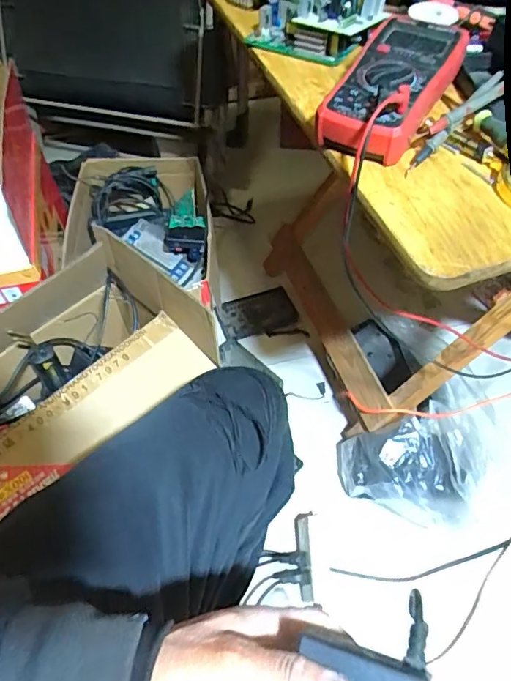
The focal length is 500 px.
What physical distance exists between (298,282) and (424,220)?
57.8 cm

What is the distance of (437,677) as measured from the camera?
681mm

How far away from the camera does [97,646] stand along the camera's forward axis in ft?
0.863

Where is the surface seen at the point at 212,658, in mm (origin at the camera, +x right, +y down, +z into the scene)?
(-22, 164, 257)

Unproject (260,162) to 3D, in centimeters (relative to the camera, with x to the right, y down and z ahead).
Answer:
(1.5, -49.4, 139.2)

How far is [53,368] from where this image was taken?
680mm

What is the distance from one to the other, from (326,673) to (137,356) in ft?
1.501

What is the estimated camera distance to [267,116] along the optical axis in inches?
55.20

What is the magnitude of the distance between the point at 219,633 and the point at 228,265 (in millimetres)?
918

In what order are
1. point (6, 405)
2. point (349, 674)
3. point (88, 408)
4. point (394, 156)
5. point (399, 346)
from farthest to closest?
1. point (399, 346)
2. point (6, 405)
3. point (88, 408)
4. point (394, 156)
5. point (349, 674)

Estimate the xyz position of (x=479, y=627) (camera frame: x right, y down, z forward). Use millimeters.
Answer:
(313, 401, 700)

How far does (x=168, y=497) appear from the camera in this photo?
418 millimetres

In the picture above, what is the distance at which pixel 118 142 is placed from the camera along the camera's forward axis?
125.4 cm

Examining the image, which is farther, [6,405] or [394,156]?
[6,405]

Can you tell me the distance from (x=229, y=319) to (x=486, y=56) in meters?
0.642

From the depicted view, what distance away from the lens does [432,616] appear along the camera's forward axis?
2.372ft

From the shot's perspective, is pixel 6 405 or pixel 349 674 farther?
pixel 6 405

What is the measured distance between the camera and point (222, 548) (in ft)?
1.440

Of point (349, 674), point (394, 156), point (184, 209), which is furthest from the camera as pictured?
point (184, 209)

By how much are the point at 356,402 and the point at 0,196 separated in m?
0.641

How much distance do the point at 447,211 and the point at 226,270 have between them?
739 millimetres

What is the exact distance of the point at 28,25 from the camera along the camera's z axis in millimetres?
1045

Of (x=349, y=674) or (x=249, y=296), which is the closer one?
(x=349, y=674)
